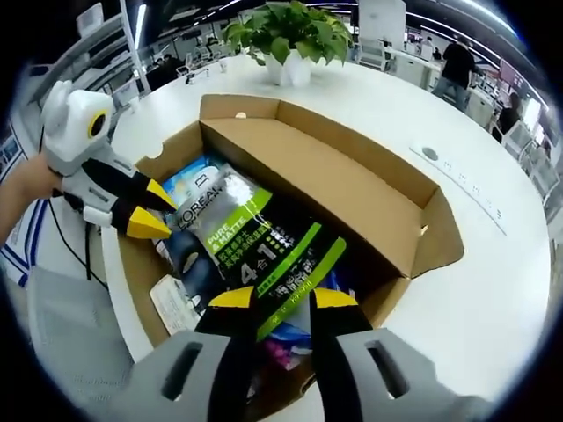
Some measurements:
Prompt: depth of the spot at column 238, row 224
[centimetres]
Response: That's 16 cm.

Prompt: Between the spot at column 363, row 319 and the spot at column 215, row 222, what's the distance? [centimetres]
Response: It's about 14 cm.

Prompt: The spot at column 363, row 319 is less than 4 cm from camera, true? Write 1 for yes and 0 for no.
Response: 0

